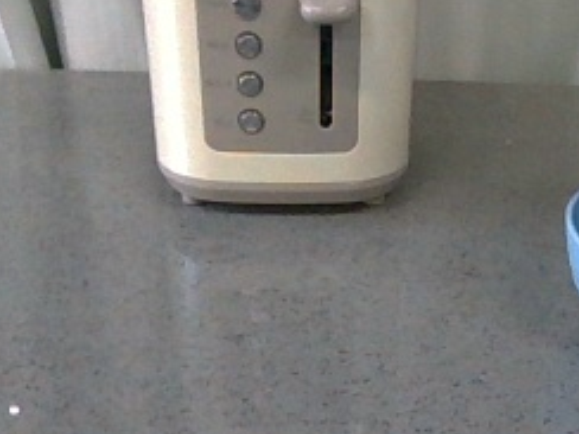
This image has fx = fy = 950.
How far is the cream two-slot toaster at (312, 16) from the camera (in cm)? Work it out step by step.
Actual span ≈ 14.2 cm
Endpoints: (145, 16), (416, 16)
Span in the image = 416 - 145 = 271 px
Distance = focal length × actual span / span in the image = 950 × 14.2 / 271 = 49.8 cm
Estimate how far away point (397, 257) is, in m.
0.523
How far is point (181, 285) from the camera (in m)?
0.489
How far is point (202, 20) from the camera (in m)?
0.483
